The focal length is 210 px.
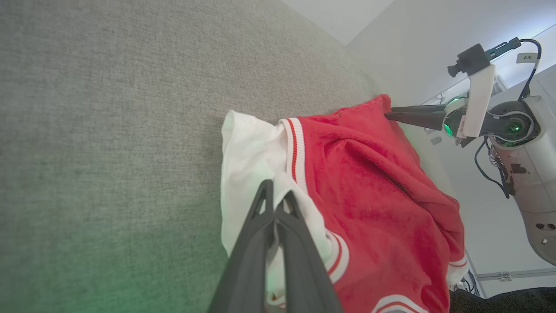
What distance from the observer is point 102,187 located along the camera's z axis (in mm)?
89

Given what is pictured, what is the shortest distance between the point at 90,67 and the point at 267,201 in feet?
0.373

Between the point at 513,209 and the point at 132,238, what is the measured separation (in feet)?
5.034

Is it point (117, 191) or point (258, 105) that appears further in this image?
point (258, 105)

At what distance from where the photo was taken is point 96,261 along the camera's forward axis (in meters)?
0.080

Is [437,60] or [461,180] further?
[461,180]

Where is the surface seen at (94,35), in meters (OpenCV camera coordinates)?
(-0.101, -0.062, 0.114)

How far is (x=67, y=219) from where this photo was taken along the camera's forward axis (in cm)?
7.9

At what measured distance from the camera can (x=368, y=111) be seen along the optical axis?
0.285 m

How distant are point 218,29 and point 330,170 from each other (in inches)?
5.93

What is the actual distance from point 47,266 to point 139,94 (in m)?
0.085

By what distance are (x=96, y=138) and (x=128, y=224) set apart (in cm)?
4.2

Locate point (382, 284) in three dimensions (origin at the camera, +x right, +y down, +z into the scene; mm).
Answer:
(83, 107, 164)

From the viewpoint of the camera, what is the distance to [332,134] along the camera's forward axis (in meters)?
0.187

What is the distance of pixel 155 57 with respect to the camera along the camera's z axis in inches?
5.14

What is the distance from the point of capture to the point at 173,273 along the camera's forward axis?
94 mm

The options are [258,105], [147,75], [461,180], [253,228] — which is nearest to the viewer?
[253,228]

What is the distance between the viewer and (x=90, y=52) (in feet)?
0.356

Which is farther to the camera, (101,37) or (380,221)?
(380,221)

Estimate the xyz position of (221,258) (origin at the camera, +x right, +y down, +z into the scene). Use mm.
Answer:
(-28, 57, 108)

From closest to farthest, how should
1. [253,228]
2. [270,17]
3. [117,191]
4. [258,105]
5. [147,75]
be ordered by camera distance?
[253,228] < [117,191] < [147,75] < [258,105] < [270,17]

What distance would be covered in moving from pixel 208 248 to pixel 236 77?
0.121 meters

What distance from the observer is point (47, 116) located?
3.43 inches
